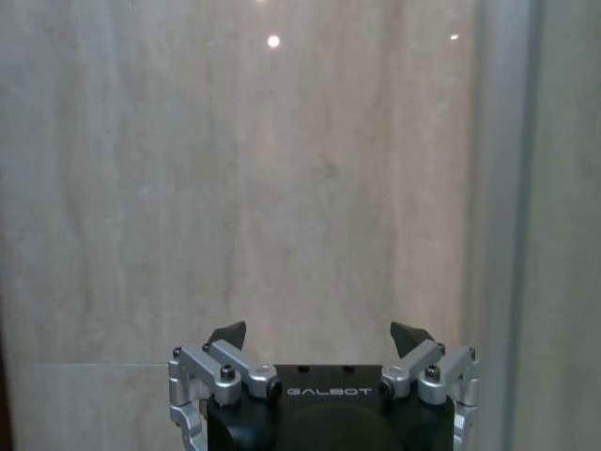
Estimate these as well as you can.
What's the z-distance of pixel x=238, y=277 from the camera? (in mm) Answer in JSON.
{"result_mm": 311}

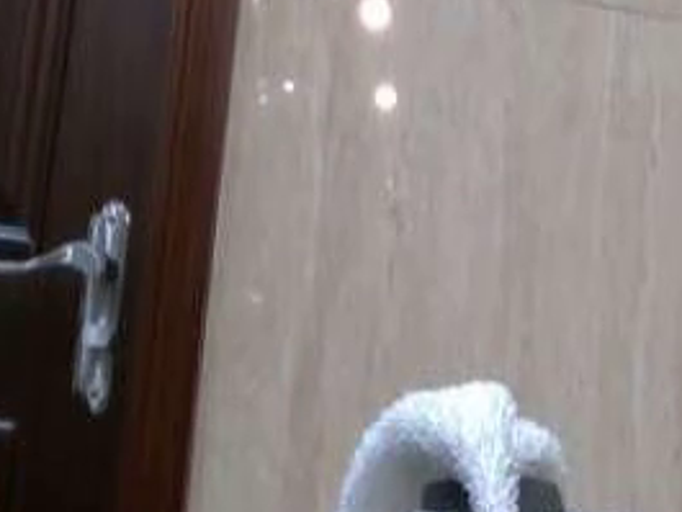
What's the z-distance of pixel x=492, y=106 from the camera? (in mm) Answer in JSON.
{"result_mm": 700}

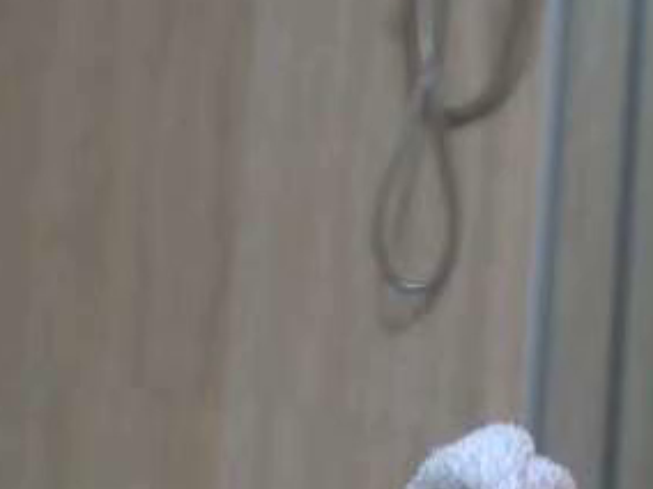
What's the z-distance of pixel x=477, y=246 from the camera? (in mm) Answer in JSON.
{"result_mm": 1041}

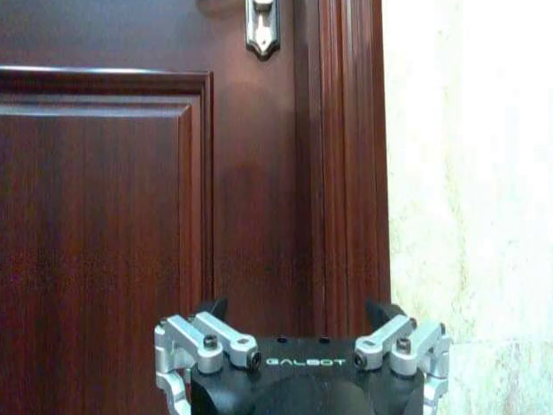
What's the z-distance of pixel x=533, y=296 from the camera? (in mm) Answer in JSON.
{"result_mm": 316}

